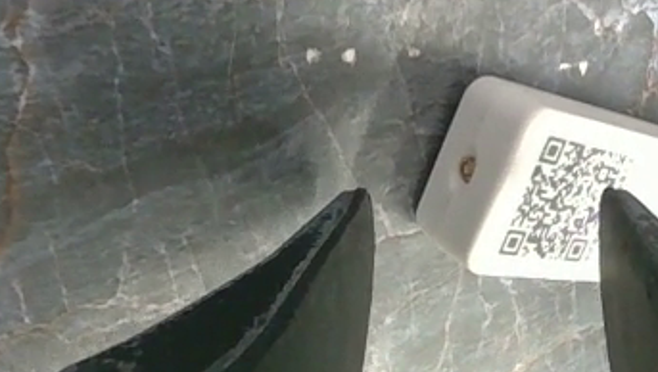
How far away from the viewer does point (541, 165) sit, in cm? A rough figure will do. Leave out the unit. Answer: 15
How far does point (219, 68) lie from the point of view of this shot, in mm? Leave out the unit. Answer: 138
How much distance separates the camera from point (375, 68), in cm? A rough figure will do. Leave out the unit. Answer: 15
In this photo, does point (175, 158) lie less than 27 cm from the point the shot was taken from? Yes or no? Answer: Yes
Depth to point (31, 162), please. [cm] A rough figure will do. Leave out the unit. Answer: 13
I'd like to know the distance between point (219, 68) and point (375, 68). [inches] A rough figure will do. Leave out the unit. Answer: 1
